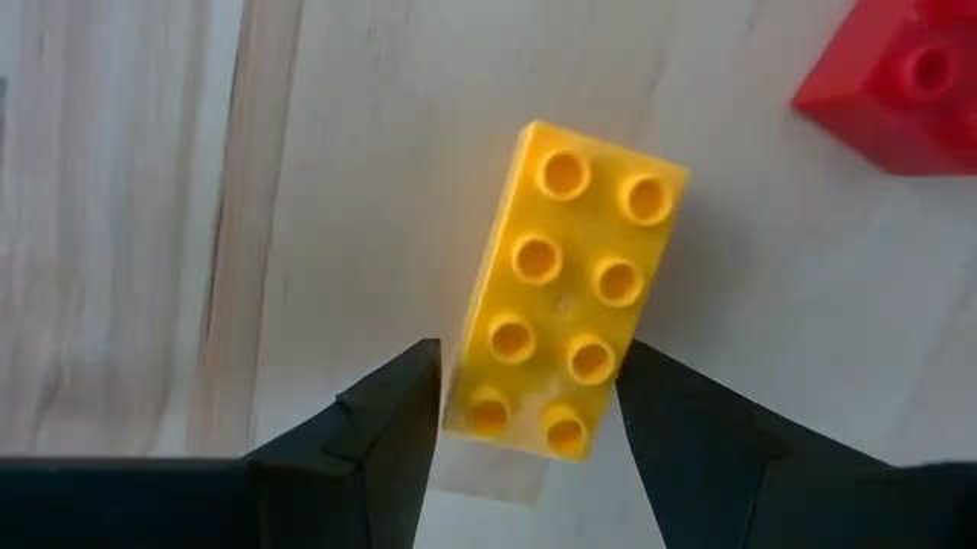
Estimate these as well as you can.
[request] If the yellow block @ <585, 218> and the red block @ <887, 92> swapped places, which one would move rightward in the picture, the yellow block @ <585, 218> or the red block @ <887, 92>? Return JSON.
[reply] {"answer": "the yellow block"}
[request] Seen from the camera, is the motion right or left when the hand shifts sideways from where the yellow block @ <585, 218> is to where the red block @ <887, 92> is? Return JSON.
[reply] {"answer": "right"}
